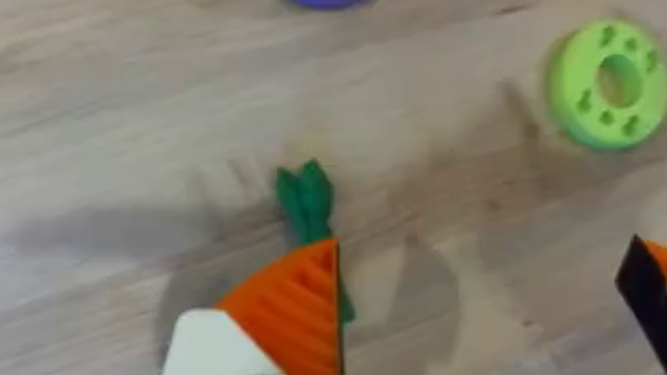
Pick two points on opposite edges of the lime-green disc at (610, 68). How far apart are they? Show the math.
True size ≈ 9.5 cm
Edge pixels: (610, 20), (610, 147)
Size in pixels = 147 - 20 = 127 px
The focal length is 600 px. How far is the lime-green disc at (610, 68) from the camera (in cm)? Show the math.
Depth = focal length · true size / size in pixels = 600 · 9.5 / 127 = 44.9 cm
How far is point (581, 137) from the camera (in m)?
0.445
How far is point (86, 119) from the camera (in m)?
0.361
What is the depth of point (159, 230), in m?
0.362
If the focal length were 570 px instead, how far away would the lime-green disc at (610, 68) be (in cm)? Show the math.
Depth = focal length · true size / size in pixels = 570 · 9.5 / 127 = 42.6 cm
